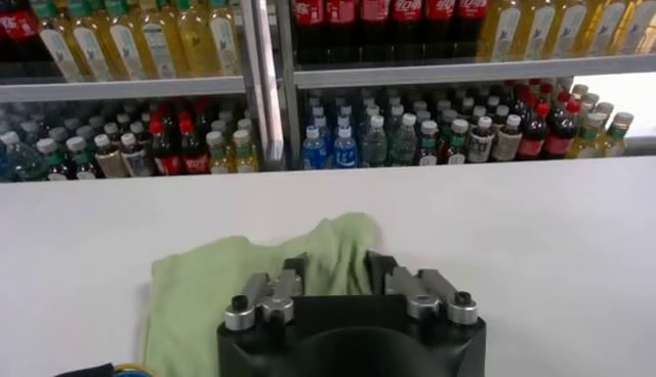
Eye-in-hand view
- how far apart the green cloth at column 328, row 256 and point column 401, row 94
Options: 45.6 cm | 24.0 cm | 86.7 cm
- 86.7 cm
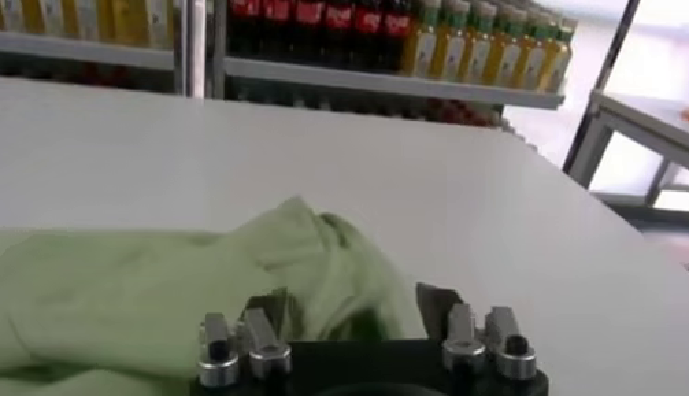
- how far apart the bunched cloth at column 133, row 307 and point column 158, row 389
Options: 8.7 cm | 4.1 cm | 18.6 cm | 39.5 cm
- 4.1 cm
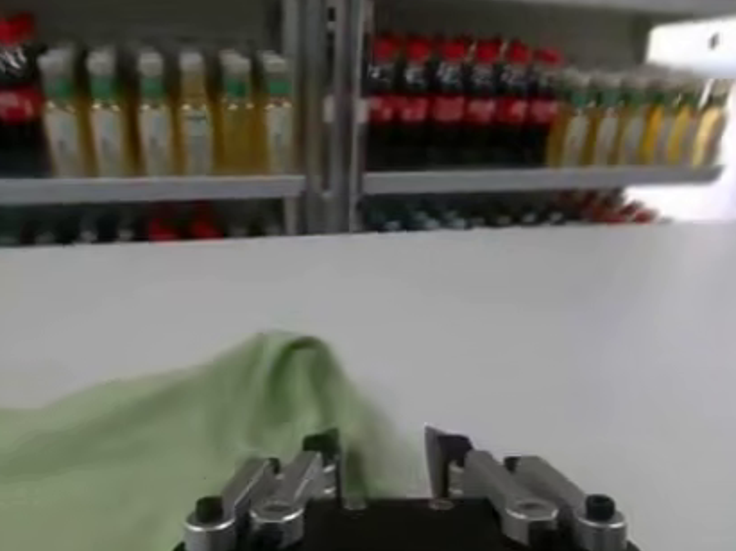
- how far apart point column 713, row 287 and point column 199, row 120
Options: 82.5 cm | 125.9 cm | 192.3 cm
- 82.5 cm
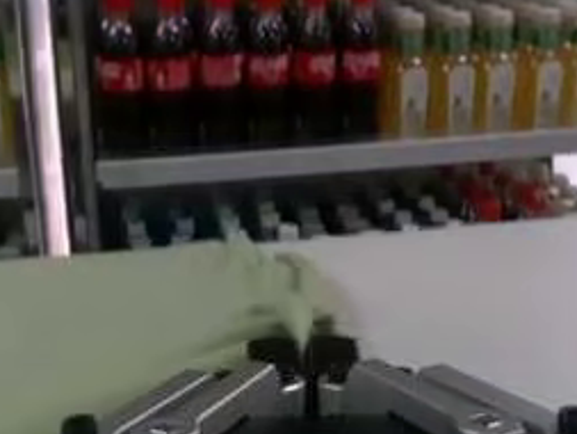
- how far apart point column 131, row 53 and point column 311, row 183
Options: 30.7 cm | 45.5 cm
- 45.5 cm
